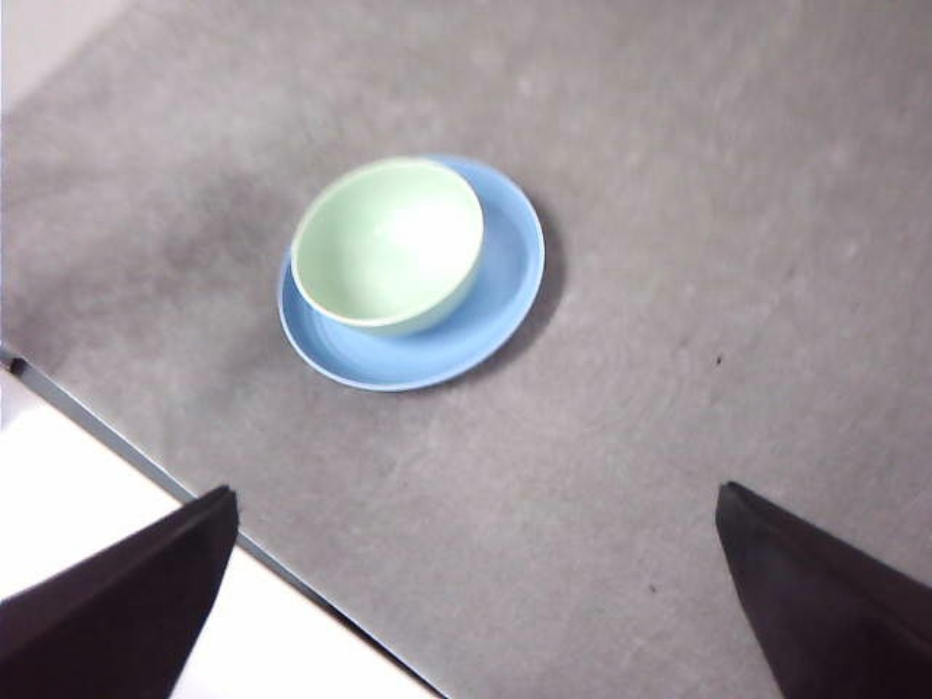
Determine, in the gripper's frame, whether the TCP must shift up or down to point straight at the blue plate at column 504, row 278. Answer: down
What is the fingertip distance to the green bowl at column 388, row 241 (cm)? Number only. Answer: 39.4
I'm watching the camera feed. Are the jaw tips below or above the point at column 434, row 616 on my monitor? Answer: above
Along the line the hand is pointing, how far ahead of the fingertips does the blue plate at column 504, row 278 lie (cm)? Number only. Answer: 35.0
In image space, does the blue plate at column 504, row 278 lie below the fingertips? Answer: no
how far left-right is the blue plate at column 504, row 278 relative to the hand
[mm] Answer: right by 19
